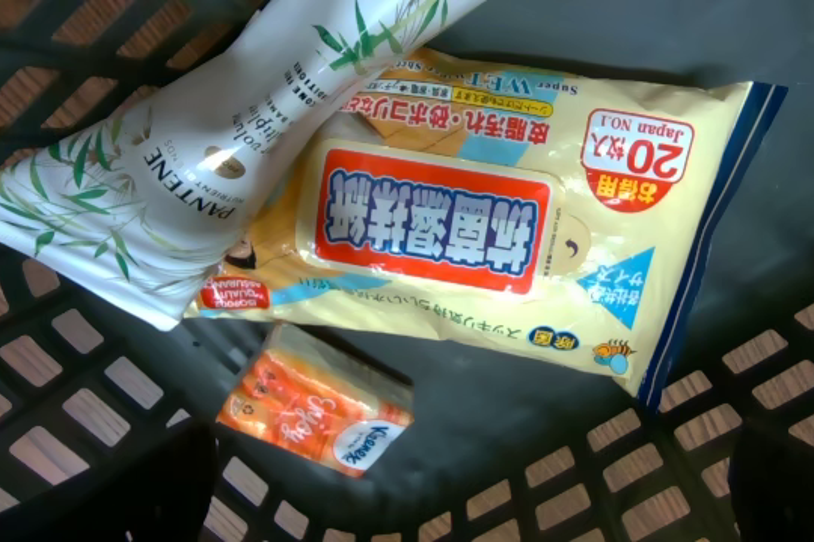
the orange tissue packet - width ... 5 centimetres
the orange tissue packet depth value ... 21 centimetres
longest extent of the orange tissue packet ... 7 centimetres
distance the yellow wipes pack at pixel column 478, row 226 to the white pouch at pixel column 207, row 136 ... 9 centimetres
